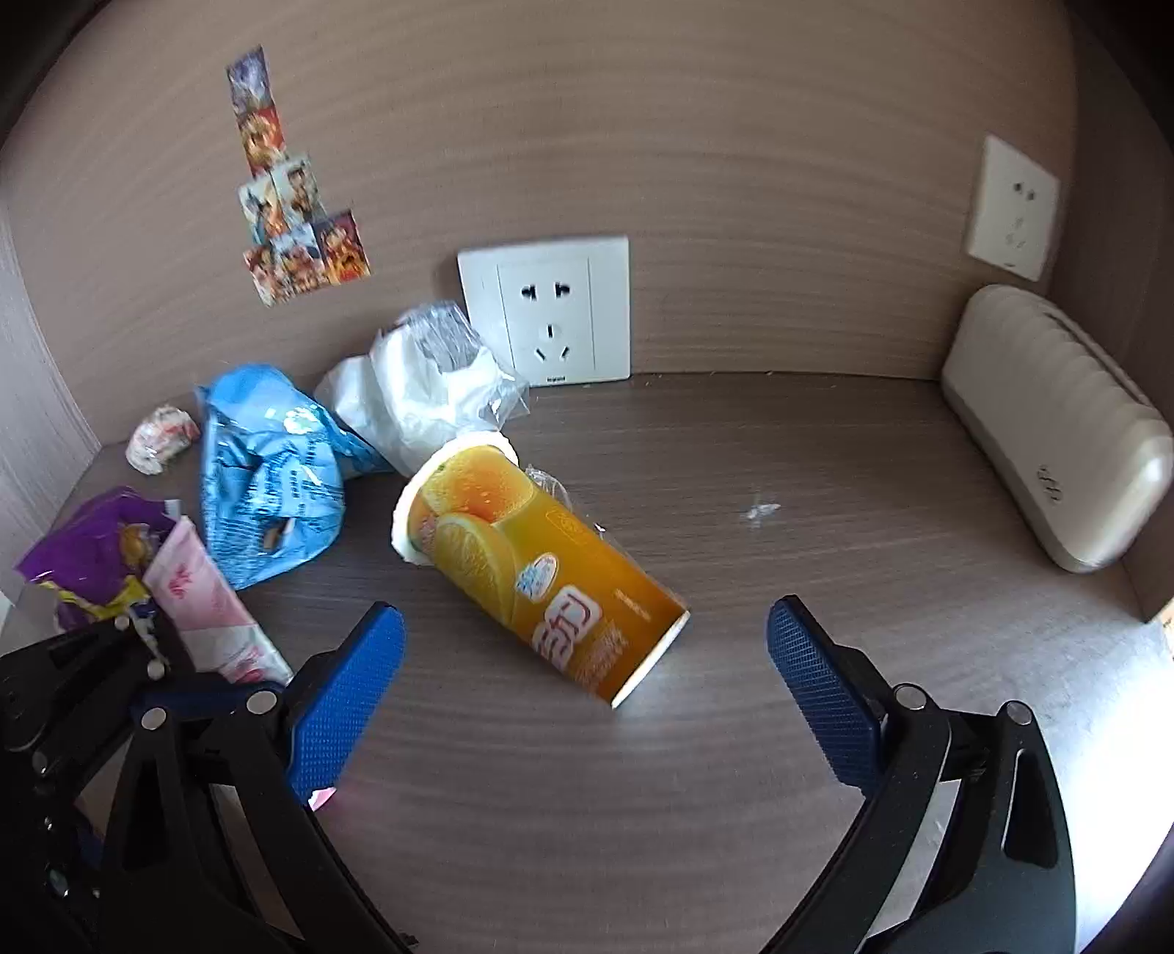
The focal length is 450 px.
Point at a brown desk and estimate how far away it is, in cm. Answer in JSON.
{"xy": [734, 771], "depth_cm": 11.4}
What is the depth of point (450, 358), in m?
0.20
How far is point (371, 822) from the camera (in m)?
0.10
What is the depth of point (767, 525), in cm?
18.0
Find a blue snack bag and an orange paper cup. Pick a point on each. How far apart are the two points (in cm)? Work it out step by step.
Blue snack bag: at (268, 477), depth ≈ 14.0 cm
Orange paper cup: at (540, 568), depth ≈ 12.3 cm
Gap in the image plane ≈ 11.1 cm
Depth gap = 14.0 - 12.3 = 1.7 cm
Total distance = sqrt(gap in the image plane^2 + depth gap^2) = sqrt(11.1^2 + 1.7^2) = 11.2 cm
